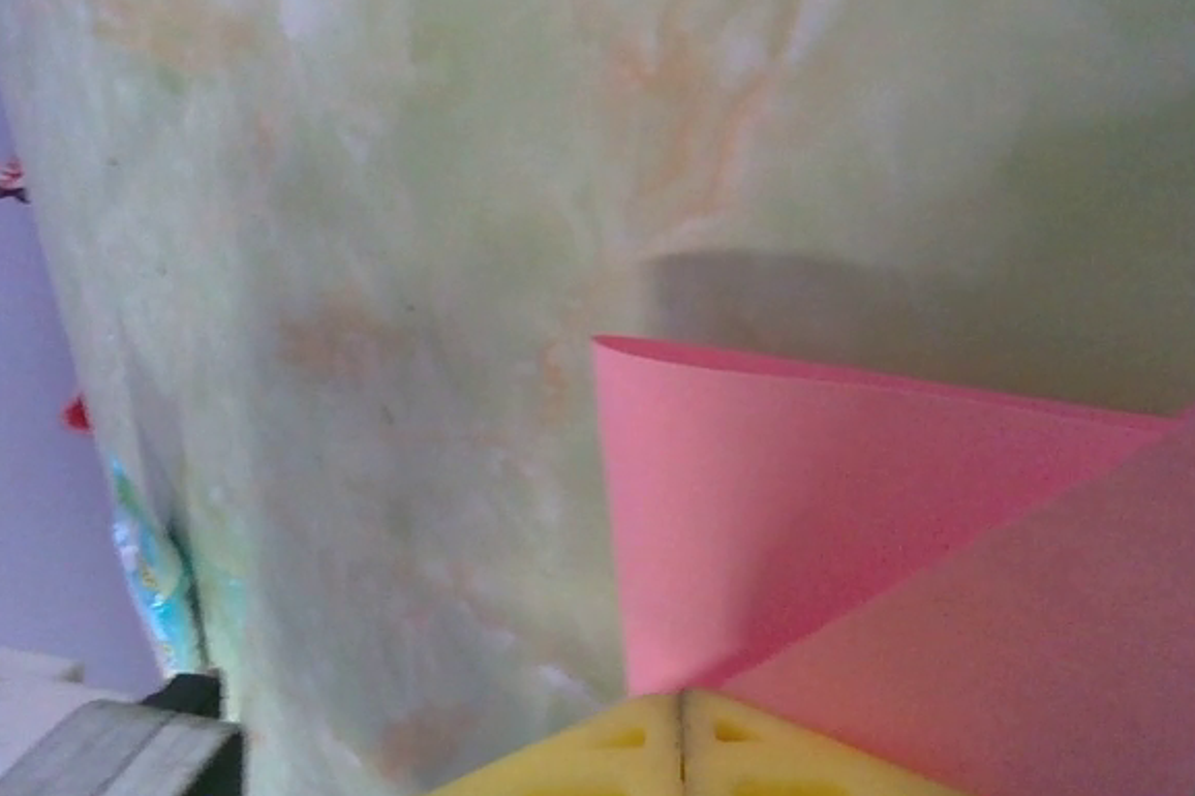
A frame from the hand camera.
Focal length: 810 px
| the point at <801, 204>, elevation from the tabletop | 0 mm. |
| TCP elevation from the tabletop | 19 mm. |
